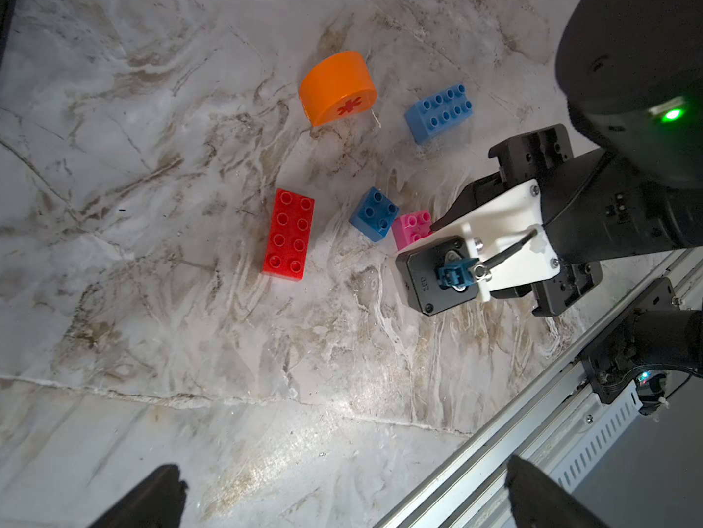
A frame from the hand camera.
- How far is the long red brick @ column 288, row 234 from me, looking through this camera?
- 26.1 cm
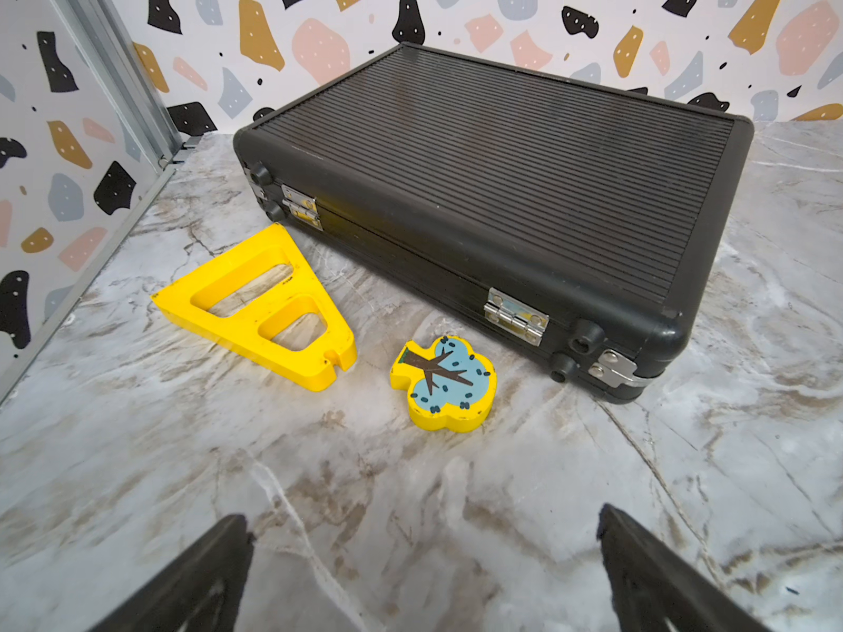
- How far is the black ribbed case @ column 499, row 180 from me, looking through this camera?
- 21.1 cm
